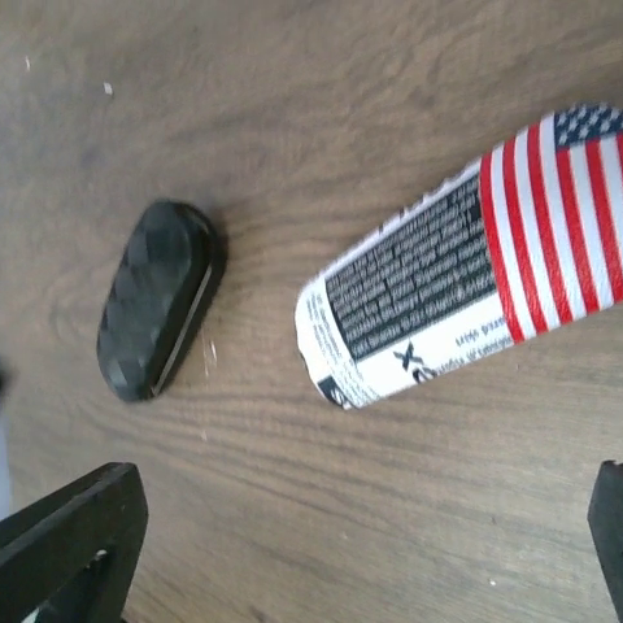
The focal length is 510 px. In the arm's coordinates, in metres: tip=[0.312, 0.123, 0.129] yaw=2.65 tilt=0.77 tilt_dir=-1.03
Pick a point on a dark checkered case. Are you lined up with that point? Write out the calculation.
Dark checkered case: pixel (173, 262)
Where the gripper would land if it went straight down: (572, 389)
Offset right in the image ≈ -0.218 m
Offset up in the image ≈ 0.048 m
Image right, in the arm's axes = (cos(yaw), sin(yaw)) = (cos(2.65), sin(2.65)) = (-0.882, 0.472)
Image up, in the arm's axes = (-sin(yaw), cos(yaw)) = (-0.472, -0.882)
Move = offset right · image right + offset up · image up = -0.218 · (-0.882, 0.472) + 0.048 · (-0.472, -0.882) = (0.170, -0.145) m
New position = tip + move = (0.312, 0.123) + (0.170, -0.145) = (0.482, -0.022) m
Distance to move = √(0.170² + (-0.145)²) = 0.223 m
Lined up (within 0.02 m)? 0.223 ≥ 0.02, so no
